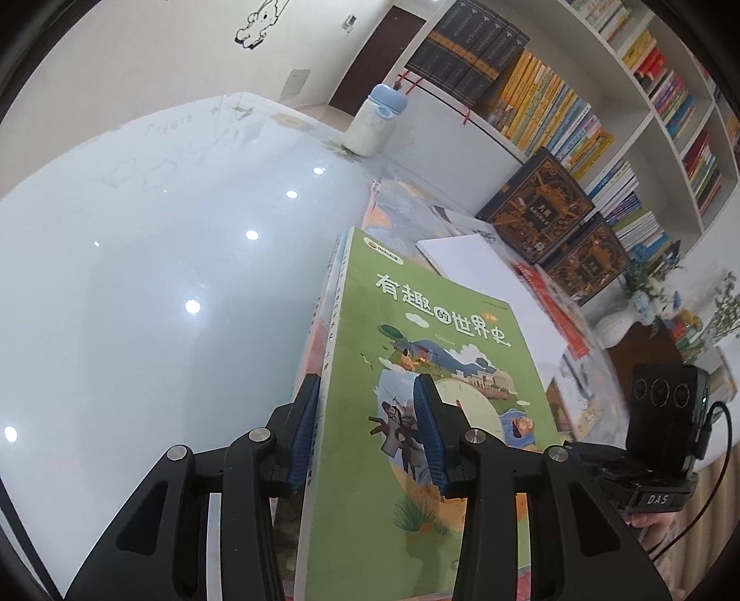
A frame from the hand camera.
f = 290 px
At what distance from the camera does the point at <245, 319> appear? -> About 16.3 centimetres
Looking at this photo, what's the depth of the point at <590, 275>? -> About 58.1 centimetres
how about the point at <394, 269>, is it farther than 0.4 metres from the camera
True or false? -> False
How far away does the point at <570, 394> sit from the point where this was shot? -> About 30.6 centimetres
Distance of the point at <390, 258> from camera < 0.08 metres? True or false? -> False
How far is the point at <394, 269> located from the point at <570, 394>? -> About 31.8 centimetres
